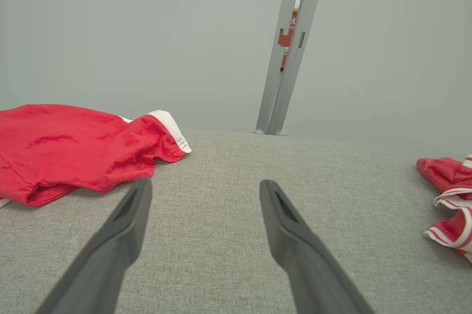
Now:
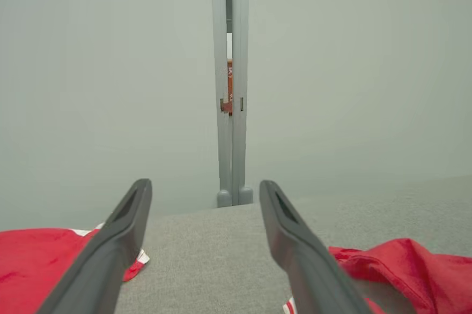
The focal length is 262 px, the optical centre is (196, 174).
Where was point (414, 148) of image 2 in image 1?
[468, 131]
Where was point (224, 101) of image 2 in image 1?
[284, 32]
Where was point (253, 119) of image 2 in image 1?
[309, 60]
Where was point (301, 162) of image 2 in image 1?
[345, 118]
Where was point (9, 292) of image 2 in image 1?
[63, 148]
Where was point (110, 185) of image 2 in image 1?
[150, 102]
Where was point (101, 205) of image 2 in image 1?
hidden
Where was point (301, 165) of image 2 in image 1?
[344, 121]
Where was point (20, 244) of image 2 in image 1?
[72, 117]
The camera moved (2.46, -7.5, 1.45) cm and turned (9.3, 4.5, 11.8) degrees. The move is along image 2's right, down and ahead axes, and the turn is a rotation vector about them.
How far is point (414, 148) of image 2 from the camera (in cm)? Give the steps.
Same point in image 1: (468, 131)
Lens distortion: too large to triangulate
Estimated depth ≈ 79.4 cm
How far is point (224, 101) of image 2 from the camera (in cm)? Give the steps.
Same point in image 1: (284, 32)
Lens distortion: small
With the camera's turn undone = (284, 32) rotated by (-9.3, -4.5, -11.8) degrees = (233, 73)
Parallax in y = 73 - 101 = -28 px
Pixels from centre = 73 - 174 = -101 px
Depth = (focal length * move down - pixels from centre * move ahead) / parallax = (262 * (-7.5) - (-101) * 1.45) / (-28) = (-1965 - (-146.45)) / (-28) = -1818.55 / (-28) = 64.9 cm
